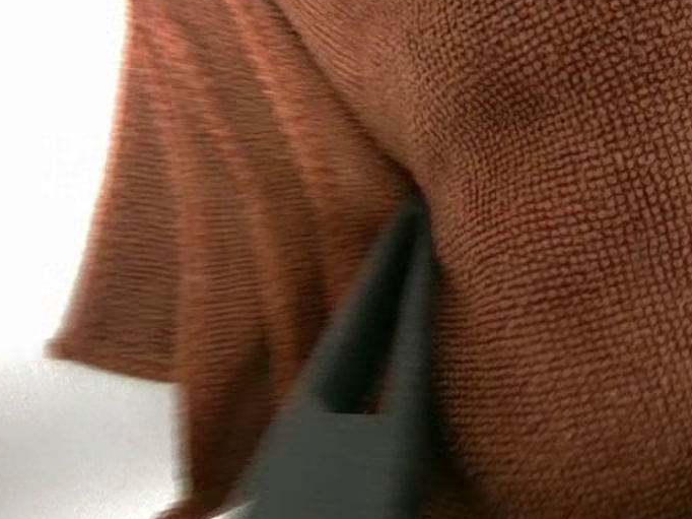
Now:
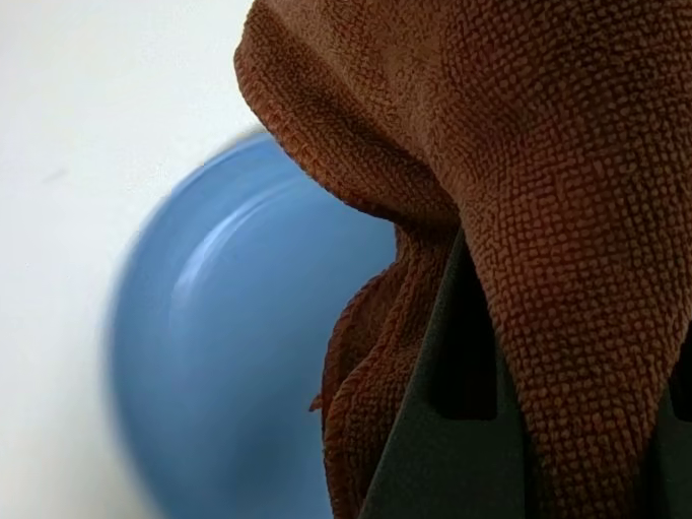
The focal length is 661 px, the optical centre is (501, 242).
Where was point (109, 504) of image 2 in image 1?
out of view
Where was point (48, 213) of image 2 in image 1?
out of view
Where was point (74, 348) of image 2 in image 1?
out of view
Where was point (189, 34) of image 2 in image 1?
out of view
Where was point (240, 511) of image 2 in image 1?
out of view
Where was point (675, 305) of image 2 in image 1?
on the gripper
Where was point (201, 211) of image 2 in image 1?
out of view
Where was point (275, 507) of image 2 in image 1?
out of view
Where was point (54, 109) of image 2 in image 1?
out of view
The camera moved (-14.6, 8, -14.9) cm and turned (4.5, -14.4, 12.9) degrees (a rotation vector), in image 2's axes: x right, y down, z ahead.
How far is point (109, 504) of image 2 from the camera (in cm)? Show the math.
In image 1: out of view, so can't triangulate
Depth by eye: about 30.8 cm
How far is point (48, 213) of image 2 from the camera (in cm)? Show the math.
In image 1: out of view, so can't triangulate
Depth by eye: about 31.5 cm
